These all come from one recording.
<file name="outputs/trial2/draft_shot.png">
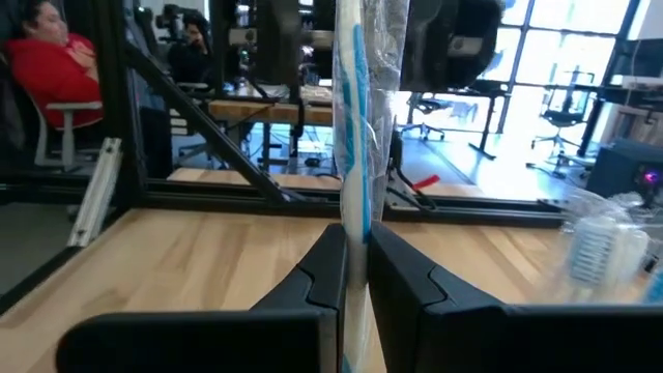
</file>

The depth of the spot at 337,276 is 7cm.
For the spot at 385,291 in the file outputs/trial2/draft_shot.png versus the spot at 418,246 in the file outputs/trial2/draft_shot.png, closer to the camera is the spot at 385,291 in the file outputs/trial2/draft_shot.png.
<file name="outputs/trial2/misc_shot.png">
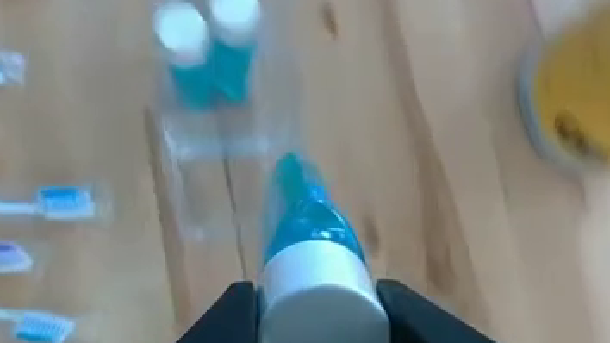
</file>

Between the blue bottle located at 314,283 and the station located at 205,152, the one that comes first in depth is the blue bottle.
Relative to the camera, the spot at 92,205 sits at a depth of 33cm.
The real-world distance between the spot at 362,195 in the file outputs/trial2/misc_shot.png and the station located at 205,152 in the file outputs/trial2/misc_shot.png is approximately 10cm.
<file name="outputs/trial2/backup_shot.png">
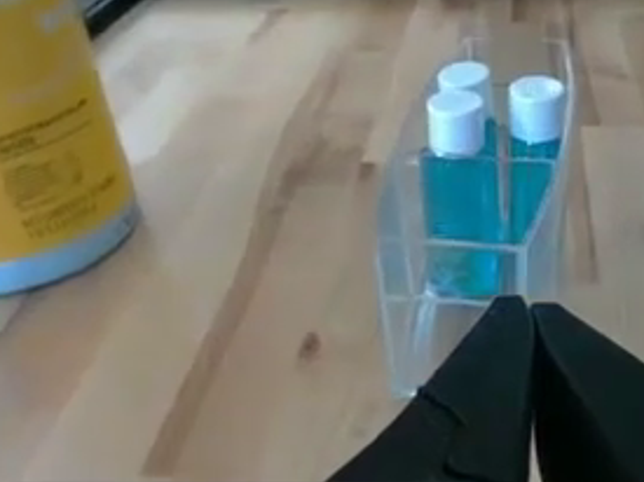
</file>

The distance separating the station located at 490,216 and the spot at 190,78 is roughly 36cm.
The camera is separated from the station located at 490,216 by 33cm.
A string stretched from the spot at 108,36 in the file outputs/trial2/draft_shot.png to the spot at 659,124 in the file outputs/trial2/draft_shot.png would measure 380cm.
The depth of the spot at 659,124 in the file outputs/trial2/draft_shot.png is 274cm.
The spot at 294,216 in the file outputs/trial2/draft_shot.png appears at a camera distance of 51cm.
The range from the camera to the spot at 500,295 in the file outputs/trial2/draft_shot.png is 37cm.
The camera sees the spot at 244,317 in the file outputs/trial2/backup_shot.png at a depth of 38cm.
